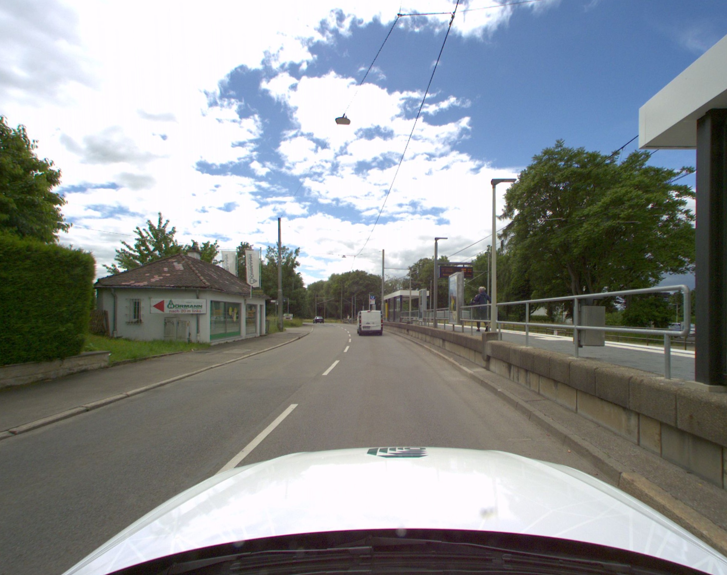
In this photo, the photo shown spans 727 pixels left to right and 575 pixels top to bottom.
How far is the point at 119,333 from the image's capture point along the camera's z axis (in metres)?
16.7

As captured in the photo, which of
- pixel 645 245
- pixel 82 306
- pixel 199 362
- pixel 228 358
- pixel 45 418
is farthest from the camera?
pixel 645 245

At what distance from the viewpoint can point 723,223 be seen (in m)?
2.78

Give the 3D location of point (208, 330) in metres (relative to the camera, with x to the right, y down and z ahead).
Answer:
(-6.98, 2.00, 16.91)

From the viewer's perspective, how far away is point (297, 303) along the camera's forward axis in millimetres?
56408

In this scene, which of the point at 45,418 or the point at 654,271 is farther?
the point at 654,271

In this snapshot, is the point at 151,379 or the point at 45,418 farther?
the point at 151,379

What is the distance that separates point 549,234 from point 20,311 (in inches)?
1202

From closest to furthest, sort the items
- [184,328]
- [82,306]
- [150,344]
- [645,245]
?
[82,306] < [150,344] < [184,328] < [645,245]

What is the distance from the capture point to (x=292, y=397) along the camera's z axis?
22.7ft

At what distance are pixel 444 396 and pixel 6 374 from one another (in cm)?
873

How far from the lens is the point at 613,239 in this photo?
26896mm

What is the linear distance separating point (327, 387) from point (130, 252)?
2404cm

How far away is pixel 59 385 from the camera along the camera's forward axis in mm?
8189

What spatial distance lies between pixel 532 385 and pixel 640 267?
26851mm

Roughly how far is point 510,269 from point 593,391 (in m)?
42.0

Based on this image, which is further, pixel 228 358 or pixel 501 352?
pixel 228 358

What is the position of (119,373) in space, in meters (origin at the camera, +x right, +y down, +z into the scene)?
(-6.32, 2.24, 9.81)

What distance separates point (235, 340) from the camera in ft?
66.0

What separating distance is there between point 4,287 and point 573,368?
1019 centimetres

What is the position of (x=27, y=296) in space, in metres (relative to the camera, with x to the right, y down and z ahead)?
(-6.83, 0.22, 7.93)

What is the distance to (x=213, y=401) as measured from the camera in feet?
22.1

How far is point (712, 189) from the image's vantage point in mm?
2868
